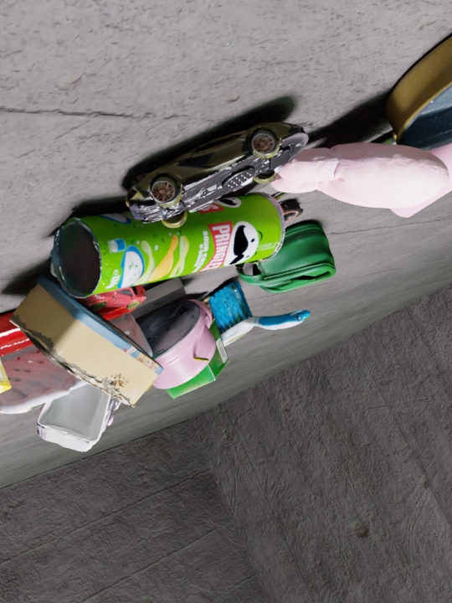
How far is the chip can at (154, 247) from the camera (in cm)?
71.9
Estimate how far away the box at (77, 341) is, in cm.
79.2
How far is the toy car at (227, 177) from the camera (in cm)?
63.3
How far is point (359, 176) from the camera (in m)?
0.706
